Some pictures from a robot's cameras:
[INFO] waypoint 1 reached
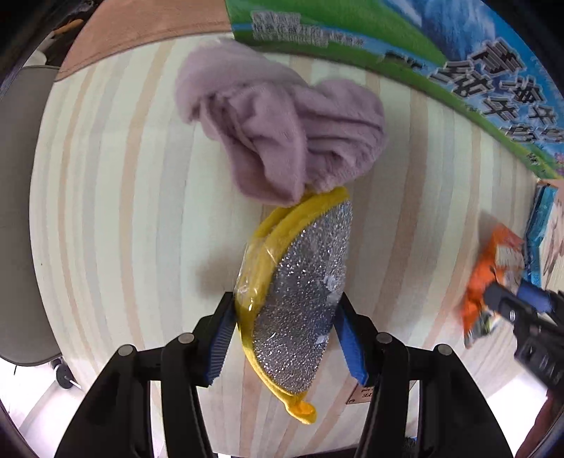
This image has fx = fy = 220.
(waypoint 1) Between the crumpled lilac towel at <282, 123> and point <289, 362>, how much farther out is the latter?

24 millimeters

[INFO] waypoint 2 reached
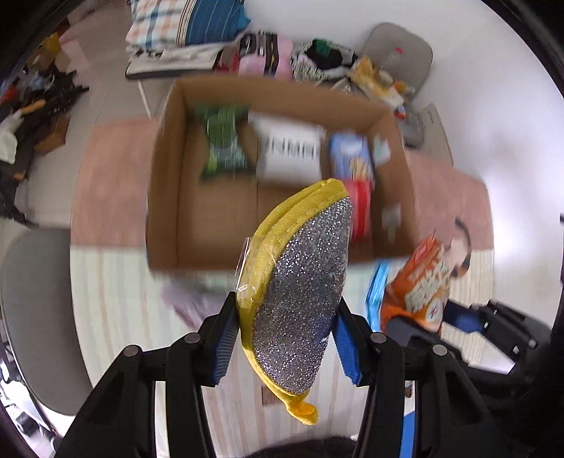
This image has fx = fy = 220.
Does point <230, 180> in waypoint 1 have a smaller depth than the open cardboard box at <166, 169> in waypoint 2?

yes

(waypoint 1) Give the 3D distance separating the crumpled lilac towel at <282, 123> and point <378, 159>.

60 millimeters

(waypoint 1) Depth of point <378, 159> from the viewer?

104 millimeters

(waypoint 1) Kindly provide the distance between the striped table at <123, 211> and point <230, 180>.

72 millimeters

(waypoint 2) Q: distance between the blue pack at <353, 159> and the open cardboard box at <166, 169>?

285 millimeters

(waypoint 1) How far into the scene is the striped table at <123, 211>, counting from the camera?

105 millimeters

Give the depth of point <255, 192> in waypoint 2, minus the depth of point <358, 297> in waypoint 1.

202 millimeters

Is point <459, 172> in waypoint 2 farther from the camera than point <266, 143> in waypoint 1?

yes

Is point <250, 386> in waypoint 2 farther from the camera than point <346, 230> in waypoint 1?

yes

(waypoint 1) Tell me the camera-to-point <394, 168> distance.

105 millimeters

